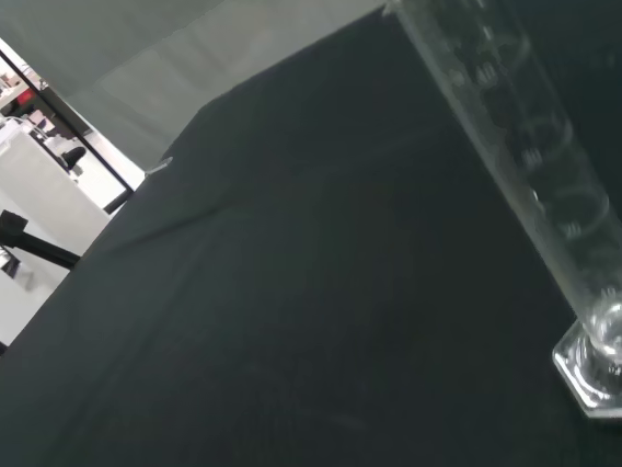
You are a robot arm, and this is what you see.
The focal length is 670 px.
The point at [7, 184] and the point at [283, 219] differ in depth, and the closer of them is the point at [283, 219].
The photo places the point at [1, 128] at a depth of 104.8 inches.
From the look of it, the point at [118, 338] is 21.5 inches from the camera.
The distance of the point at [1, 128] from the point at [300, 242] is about 99.6 inches.
